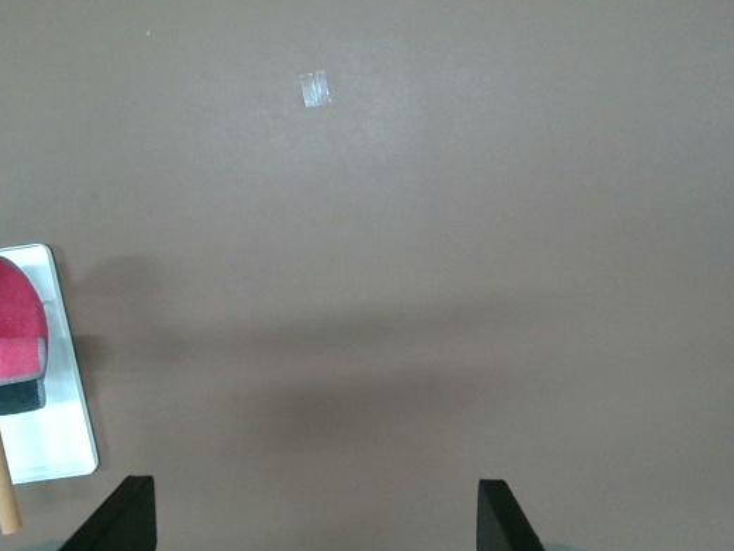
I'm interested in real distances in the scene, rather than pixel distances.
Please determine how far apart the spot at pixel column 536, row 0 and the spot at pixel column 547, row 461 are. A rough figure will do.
454 millimeters.
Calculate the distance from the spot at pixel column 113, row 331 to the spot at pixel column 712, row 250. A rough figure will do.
602 millimeters.
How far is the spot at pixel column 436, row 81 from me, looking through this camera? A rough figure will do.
515 millimeters.
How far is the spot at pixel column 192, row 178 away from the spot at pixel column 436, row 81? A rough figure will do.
250 millimeters.
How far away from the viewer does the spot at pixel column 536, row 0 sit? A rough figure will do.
507 millimeters.
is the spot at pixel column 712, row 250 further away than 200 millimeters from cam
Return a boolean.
True
